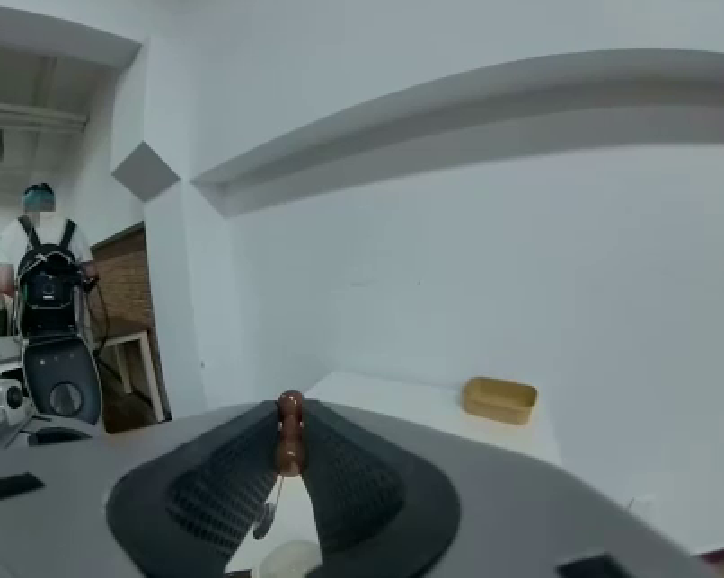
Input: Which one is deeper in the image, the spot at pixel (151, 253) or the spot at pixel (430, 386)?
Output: The spot at pixel (151, 253) is further.
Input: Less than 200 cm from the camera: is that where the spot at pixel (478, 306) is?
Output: Yes.
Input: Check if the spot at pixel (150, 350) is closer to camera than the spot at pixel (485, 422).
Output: No.
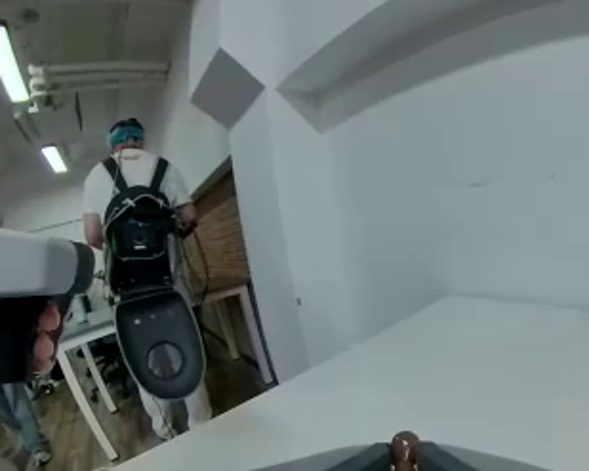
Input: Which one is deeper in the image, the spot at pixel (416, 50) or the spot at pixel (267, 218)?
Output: The spot at pixel (267, 218) is further.
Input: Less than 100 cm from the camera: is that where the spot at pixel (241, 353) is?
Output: No.
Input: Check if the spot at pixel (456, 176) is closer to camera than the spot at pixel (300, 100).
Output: Yes.
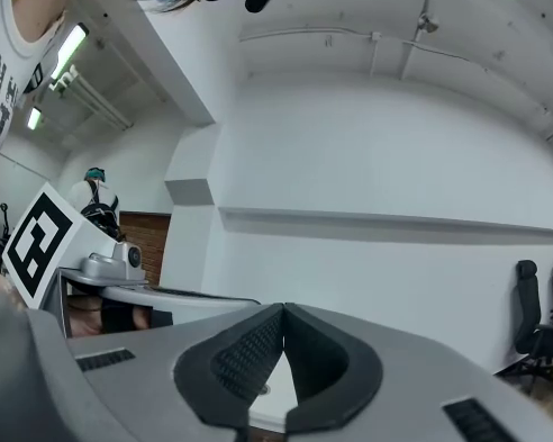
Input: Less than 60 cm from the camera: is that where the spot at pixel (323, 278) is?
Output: No.
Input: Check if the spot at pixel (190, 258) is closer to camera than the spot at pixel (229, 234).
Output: Yes.
